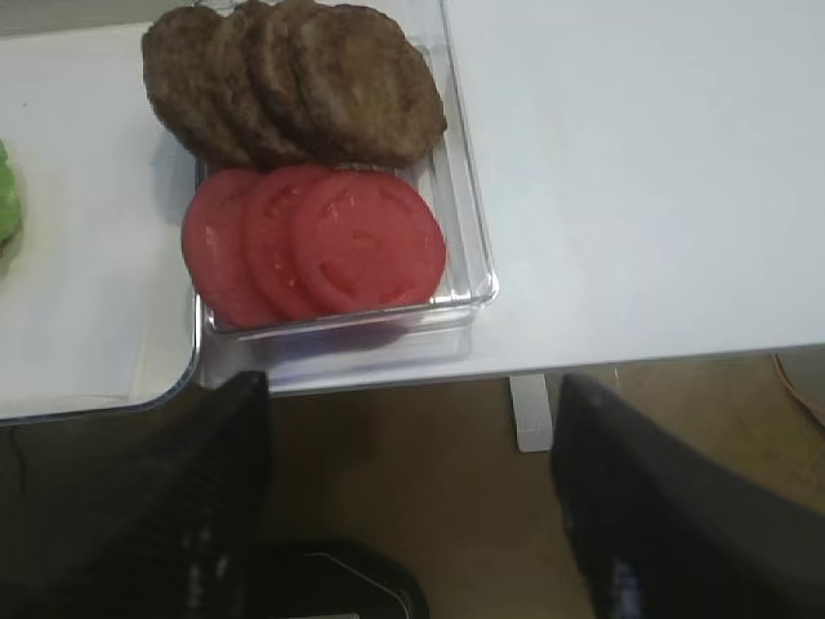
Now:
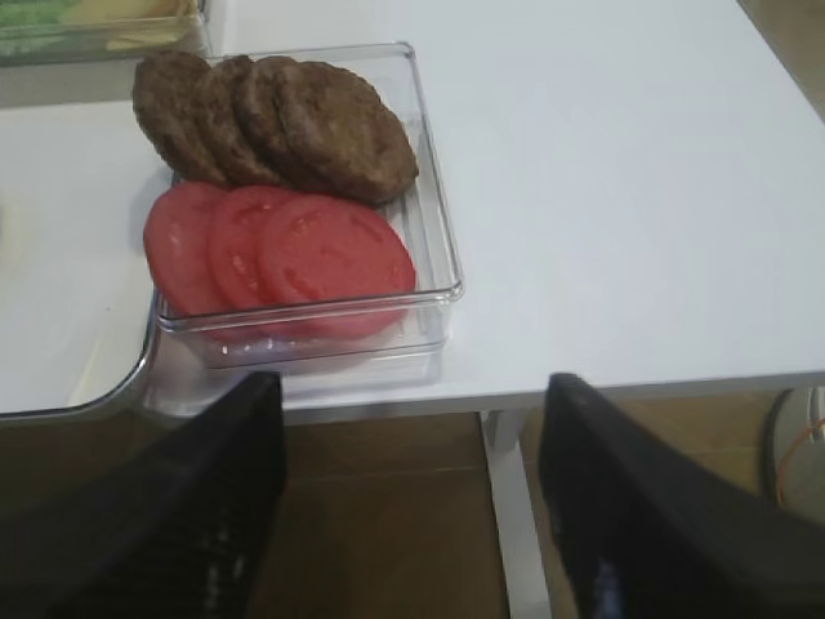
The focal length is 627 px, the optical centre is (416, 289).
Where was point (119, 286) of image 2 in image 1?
[158, 261]
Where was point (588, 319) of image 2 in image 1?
[613, 289]
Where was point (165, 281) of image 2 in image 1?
[208, 291]
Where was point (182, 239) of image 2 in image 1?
[219, 244]
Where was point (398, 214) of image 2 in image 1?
[426, 172]
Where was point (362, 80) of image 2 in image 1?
[385, 17]
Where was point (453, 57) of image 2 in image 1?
out of view
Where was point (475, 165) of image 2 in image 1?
[504, 107]
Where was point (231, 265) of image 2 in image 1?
[268, 266]
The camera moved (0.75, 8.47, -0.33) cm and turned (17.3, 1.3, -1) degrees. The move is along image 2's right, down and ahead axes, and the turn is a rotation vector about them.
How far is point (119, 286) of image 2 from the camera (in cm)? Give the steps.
Match in image 1: (158, 261)
Lens distortion: small
With the camera's turn undone = (158, 261) rotated by (-17.3, -1.3, 1) degrees = (131, 450)
Parallax in y = 450 - 286 = 164 px
Pixels from centre = 450 - 289 = 161 px
Depth = (focal length × move down - pixels from centre × move ahead) / parallax = (627 × 8.47 - 161 × (-0.33)) / 164 = (5310.69 - (-53.13)) / 164 = 5363.82 / 164 = 32.7 cm
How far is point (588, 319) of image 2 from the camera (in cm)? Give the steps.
Match in image 1: (613, 289)
Lens distortion: small
With the camera's turn undone = (613, 289) rotated by (-17.3, -1.3, 1) degrees = (605, 487)
Parallax in y = 487 - 319 = 168 px
Pixels from centre = 487 - 289 = 198 px
Depth = (focal length × move down - pixels from centre × move ahead) / parallax = (627 × 8.47 - 198 × (-0.33)) / 168 = (5310.69 - (-65.34)) / 168 = 5376.03 / 168 = 32.0 cm
